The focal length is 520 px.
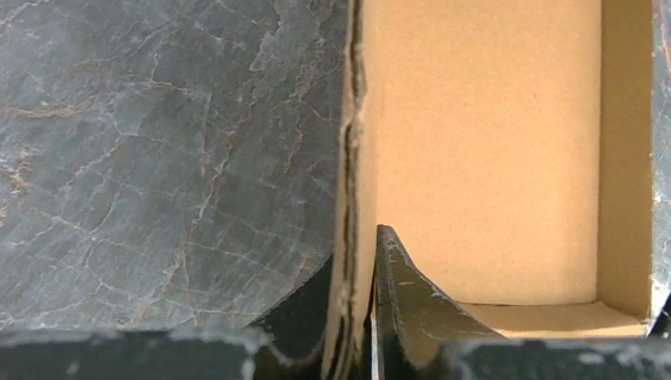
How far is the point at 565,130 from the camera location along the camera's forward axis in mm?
268

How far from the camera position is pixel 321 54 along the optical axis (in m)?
0.24

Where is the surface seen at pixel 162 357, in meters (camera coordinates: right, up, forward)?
(-0.011, -0.011, 0.034)

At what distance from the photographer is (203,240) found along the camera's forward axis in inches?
8.53

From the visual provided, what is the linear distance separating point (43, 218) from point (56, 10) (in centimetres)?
8.4

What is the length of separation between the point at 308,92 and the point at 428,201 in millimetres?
77

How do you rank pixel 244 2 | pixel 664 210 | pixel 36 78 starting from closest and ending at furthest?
pixel 36 78, pixel 244 2, pixel 664 210

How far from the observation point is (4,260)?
7.78 inches

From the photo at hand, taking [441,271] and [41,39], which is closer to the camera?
[41,39]

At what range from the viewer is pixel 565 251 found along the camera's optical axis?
0.26m

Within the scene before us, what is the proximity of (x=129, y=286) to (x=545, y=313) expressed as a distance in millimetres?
187

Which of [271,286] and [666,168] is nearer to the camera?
[271,286]

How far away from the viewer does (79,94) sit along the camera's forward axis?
8.32 inches

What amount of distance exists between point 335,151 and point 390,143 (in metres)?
0.03

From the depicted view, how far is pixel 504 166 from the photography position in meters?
0.26

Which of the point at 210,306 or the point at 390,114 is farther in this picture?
the point at 390,114

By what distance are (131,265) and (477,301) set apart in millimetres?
155

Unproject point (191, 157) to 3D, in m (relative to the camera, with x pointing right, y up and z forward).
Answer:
(-0.060, 0.014, 0.219)

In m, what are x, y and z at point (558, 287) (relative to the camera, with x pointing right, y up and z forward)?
(0.114, -0.050, 0.257)

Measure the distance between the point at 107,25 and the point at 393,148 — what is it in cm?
13.4

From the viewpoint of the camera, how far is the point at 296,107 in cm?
23.4

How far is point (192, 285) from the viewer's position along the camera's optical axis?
0.700ft

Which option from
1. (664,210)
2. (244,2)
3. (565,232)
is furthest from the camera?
(664,210)
